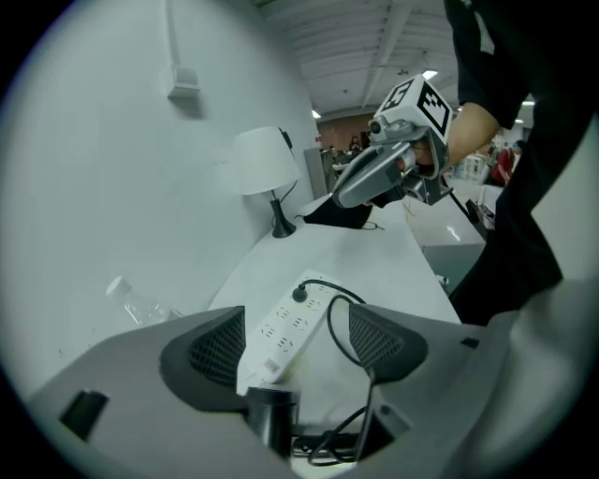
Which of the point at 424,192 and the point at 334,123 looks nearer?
the point at 424,192

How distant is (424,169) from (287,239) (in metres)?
0.424

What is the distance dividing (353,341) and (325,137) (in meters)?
5.277

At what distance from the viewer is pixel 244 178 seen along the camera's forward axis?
35.7 cm

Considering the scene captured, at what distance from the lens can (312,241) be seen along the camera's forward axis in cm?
45.4

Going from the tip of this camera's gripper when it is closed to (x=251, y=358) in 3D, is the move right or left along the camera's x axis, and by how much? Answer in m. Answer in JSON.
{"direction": "left", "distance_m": 0.088}

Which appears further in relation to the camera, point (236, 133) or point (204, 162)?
point (236, 133)

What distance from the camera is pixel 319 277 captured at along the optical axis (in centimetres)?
29.5

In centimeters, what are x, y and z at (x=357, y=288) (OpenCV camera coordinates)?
(12.3, 10.5, 27.9)

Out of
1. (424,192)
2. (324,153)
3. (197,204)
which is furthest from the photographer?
(324,153)

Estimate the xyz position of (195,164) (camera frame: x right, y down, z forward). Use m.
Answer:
(-0.271, -0.196, 0.291)

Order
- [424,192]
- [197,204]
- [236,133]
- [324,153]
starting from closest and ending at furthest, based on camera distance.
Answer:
1. [424,192]
2. [197,204]
3. [236,133]
4. [324,153]

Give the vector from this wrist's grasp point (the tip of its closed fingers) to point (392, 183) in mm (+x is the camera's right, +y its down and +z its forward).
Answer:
(92, -114, 21)

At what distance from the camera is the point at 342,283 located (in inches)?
11.86

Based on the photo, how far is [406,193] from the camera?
6.95 inches

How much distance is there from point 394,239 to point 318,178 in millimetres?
1000

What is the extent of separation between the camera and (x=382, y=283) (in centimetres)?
27.2

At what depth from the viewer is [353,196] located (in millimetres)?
145

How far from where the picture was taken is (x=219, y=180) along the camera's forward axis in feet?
1.210

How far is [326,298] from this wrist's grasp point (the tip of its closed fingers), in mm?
157

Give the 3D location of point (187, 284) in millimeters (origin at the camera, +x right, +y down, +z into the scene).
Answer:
(-266, 108, 275)

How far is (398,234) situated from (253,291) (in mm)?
445

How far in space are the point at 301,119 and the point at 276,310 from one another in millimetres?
1490

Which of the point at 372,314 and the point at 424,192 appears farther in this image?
the point at 424,192

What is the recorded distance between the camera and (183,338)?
39 mm

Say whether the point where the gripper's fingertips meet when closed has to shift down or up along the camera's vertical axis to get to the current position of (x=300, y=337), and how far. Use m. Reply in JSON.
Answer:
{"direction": "down", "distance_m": 0.105}

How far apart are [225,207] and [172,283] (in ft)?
0.828
